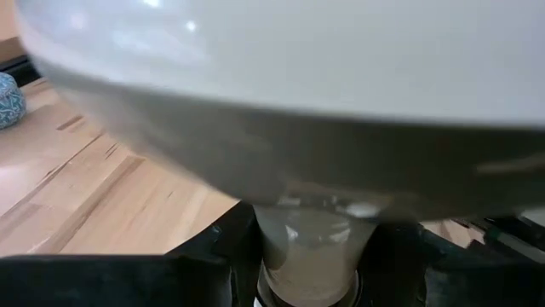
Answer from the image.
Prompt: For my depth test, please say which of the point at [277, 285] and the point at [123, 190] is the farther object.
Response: the point at [123, 190]

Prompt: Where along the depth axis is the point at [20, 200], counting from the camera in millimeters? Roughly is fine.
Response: about 214 mm

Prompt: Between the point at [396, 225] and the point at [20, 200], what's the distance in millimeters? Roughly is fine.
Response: about 272 mm

